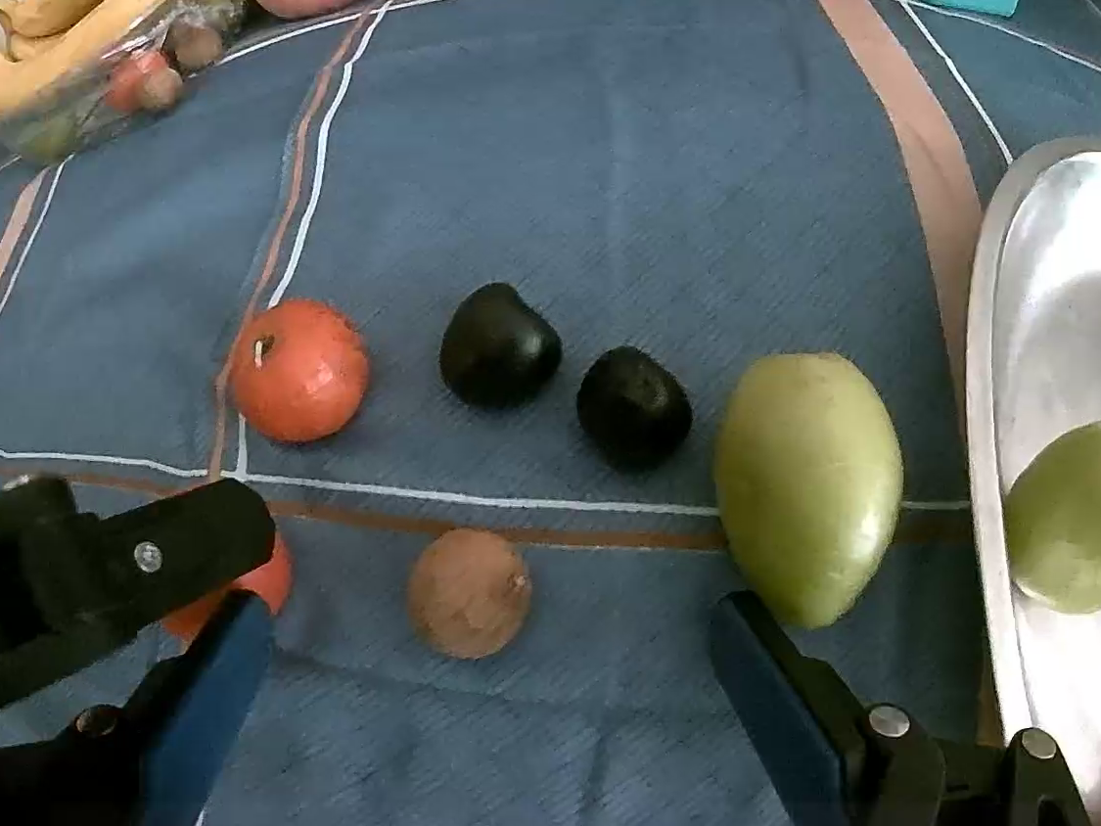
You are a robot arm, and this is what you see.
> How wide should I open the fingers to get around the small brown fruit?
The small brown fruit has a width of 24 millimetres.
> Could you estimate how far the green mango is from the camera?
In this image, the depth of the green mango is roughly 92 millimetres.
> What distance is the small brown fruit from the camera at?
In camera coordinates, the small brown fruit has a depth of 111 millimetres.
